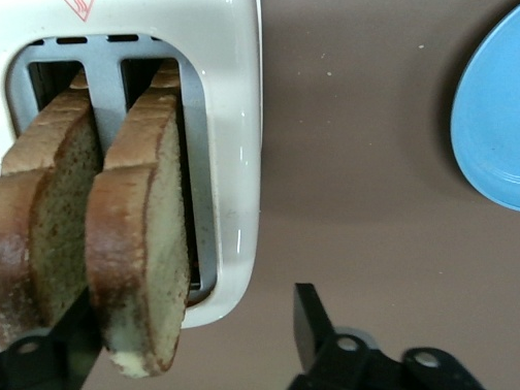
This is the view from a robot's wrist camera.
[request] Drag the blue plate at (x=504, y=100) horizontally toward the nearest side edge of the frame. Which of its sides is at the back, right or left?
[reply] left
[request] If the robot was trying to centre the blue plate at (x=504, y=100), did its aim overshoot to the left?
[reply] yes
